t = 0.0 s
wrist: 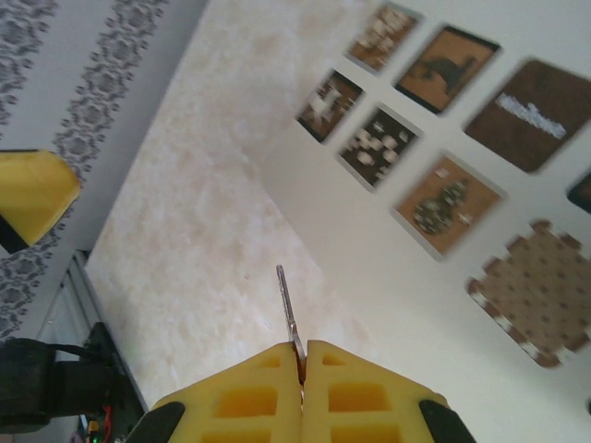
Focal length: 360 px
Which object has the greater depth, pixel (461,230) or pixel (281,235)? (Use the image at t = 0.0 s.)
pixel (281,235)

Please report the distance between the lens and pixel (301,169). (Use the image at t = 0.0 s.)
approx. 22.3 cm

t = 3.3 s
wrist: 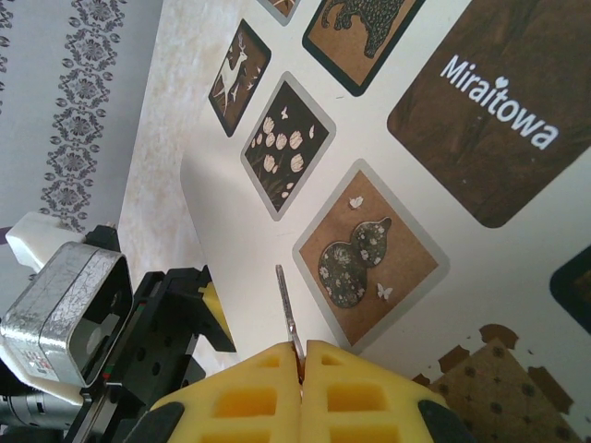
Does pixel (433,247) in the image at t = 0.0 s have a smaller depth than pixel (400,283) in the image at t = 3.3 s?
no

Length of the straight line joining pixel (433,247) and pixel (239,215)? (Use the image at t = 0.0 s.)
approx. 26.2 cm

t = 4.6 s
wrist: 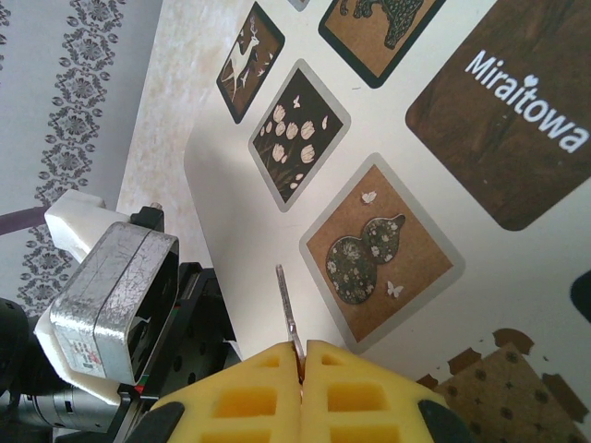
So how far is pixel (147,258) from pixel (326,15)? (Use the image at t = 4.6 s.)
approx. 9.6 cm

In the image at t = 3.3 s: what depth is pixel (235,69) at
approx. 15.4 cm

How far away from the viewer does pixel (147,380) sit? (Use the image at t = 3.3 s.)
approx. 17.6 cm

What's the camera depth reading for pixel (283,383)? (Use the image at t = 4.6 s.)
approx. 7.0 cm

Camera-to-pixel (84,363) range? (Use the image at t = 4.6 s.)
approx. 11.3 cm

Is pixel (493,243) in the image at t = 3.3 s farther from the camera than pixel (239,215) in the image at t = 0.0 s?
no

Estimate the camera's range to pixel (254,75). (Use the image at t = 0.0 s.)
approx. 44.2 cm

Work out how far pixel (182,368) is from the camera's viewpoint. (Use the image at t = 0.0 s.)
approx. 38.3 cm

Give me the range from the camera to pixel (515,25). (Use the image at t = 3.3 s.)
approx. 6.8 cm

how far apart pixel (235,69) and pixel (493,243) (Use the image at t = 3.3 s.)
approx. 12.7 cm

